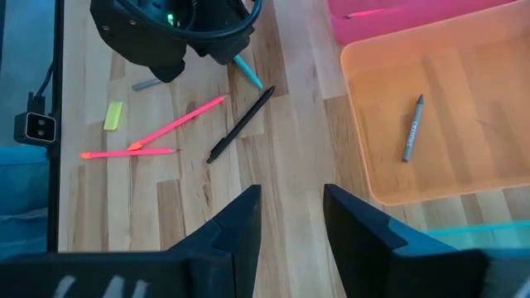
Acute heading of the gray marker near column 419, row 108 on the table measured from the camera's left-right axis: 71 degrees
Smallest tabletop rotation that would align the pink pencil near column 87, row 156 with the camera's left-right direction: 1 degree
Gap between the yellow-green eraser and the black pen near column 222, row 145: 176 mm
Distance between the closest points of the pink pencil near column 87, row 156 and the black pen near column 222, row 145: 59 mm
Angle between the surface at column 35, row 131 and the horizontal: 85 degrees
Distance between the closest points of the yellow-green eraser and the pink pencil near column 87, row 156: 36 mm
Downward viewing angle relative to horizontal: 73 degrees
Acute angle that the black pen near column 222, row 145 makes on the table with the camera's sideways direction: 46 degrees
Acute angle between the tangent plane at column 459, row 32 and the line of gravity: 1 degree
